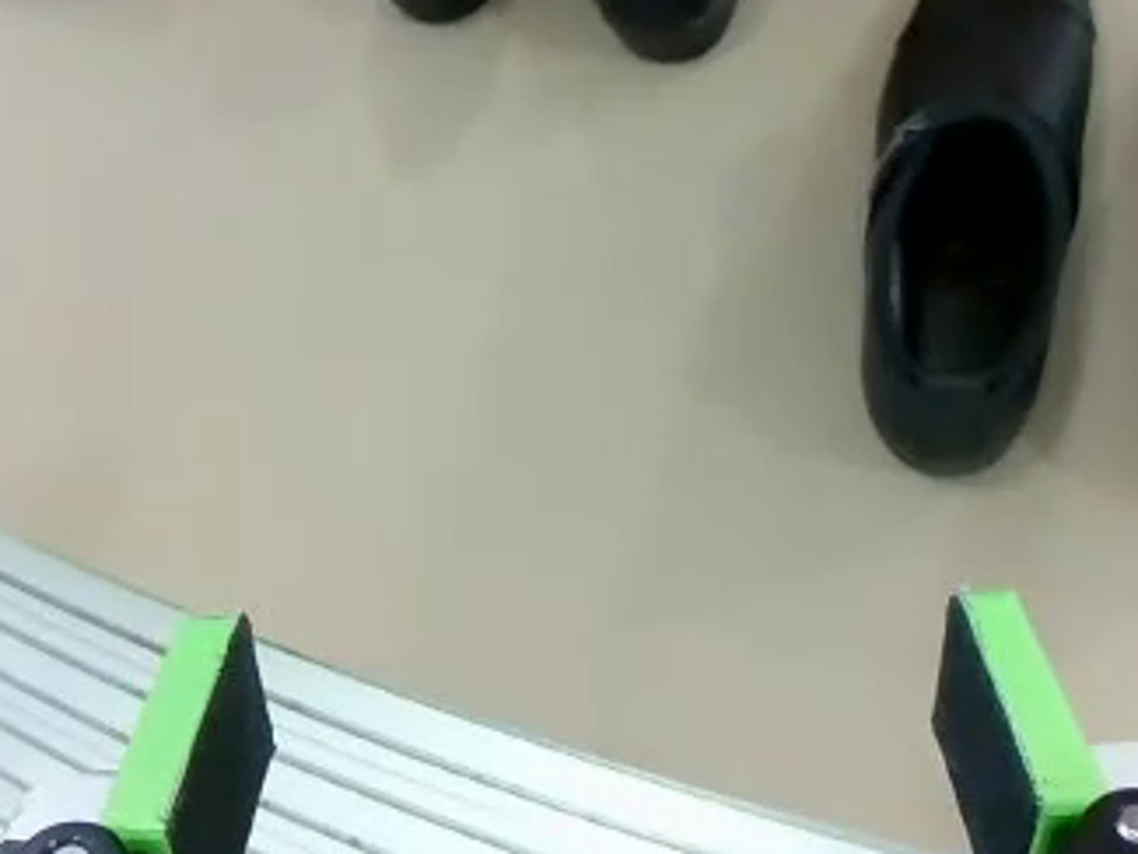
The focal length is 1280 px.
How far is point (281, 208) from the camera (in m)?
0.640
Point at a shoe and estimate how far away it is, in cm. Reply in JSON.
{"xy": [982, 117], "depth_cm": 46.6}
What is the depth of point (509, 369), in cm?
57.9
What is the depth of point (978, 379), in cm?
42.8
